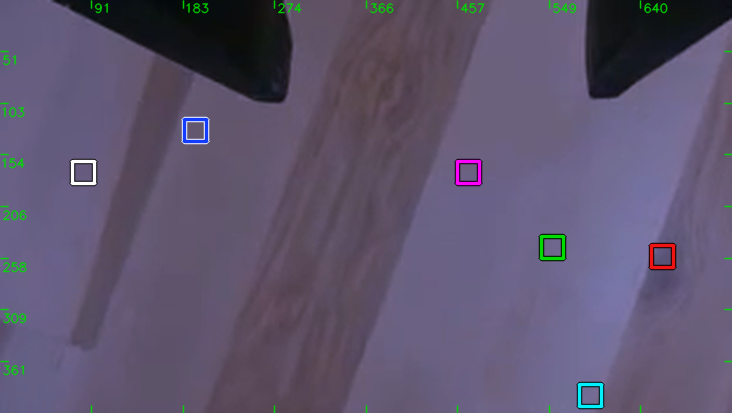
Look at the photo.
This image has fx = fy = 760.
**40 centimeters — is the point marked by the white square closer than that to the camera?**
Yes.

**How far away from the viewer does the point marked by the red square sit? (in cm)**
26.6

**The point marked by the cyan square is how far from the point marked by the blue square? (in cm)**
17.1

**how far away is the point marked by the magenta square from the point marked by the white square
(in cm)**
13.5

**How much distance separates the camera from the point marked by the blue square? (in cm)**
28.4

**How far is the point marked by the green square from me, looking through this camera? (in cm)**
27.1

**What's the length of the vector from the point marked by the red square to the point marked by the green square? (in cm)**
4.1

